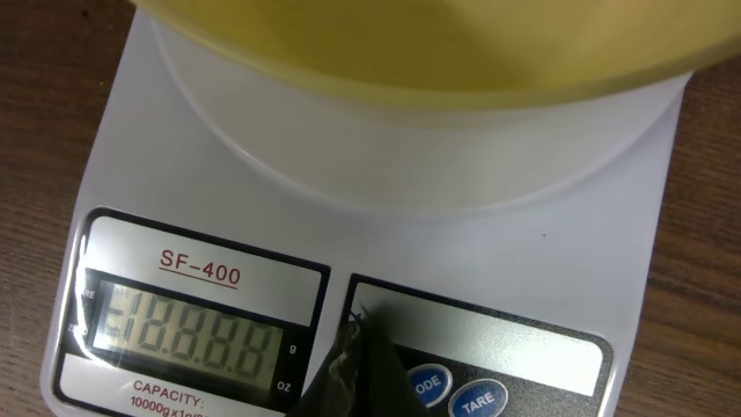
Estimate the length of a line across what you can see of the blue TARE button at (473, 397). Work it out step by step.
Physical size ≈ 1.4 cm
Opposite edges: (452, 397), (507, 397)
Size in pixels = 507 − 452 = 55 px
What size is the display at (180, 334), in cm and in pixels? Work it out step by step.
Physical size ≈ 5.0 cm
Opposite edges: (100, 314), (275, 358)
Size in pixels = √((275 − 100)² + (358 − 314)²) = 180 px
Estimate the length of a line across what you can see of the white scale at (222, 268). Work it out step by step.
Physical size ≈ 15.3 cm
Opposite edges: (75, 210), (645, 279)
Size in pixels = √((645 − 75)² + (279 − 210)²) = 574 px
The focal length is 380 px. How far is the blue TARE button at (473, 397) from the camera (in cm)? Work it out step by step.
Distance = focal length × physical size / size in pixels = 380 × 1.4 / 55 = 9.7 cm
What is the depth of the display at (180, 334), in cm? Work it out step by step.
Distance = focal length × physical size / size in pixels = 380 × 5.0 / 180 = 10.6 cm
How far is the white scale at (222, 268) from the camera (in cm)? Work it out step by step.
Distance = focal length × physical size / size in pixels = 380 × 15.3 / 574 = 10.1 cm
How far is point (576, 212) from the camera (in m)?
0.095
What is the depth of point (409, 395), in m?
0.060
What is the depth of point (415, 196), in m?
0.087
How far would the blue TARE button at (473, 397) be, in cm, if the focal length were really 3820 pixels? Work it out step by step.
Distance = focal length × physical size / size in pixels = 3820 × 1.4 / 55 = 97.2 cm
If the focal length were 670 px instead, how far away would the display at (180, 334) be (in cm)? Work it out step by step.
Distance = focal length × physical size / size in pixels = 670 × 5.0 / 180 = 18.6 cm
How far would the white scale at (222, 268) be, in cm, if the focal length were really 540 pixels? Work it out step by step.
Distance = focal length × physical size / size in pixels = 540 × 15.3 / 574 = 14.4 cm
